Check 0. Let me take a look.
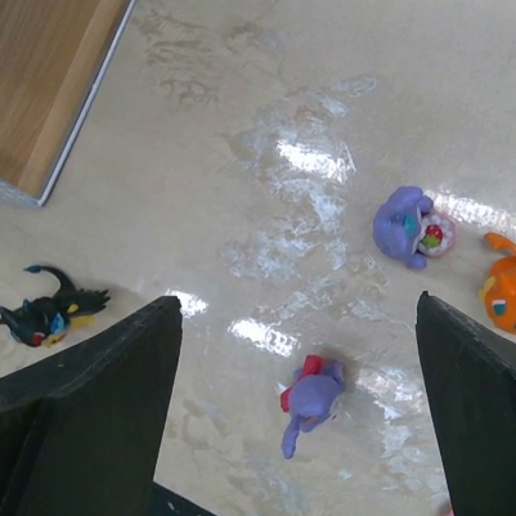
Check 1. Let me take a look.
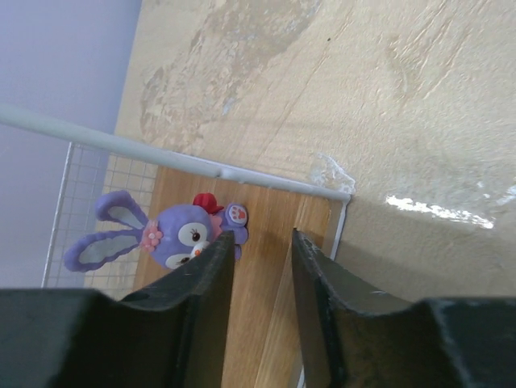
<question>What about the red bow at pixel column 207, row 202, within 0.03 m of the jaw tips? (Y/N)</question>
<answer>N</answer>
